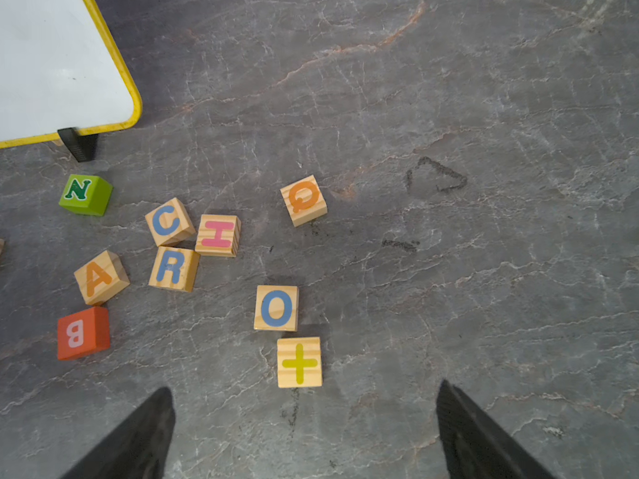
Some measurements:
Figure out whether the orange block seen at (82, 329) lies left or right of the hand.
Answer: left
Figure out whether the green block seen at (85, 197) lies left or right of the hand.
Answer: left
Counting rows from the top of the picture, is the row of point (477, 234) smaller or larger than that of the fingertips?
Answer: smaller
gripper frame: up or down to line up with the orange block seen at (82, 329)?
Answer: down
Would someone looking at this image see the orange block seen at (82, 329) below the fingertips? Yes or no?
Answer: no
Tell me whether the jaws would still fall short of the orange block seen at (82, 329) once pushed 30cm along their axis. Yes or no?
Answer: no
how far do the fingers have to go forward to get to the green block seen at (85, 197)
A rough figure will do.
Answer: 0.18m
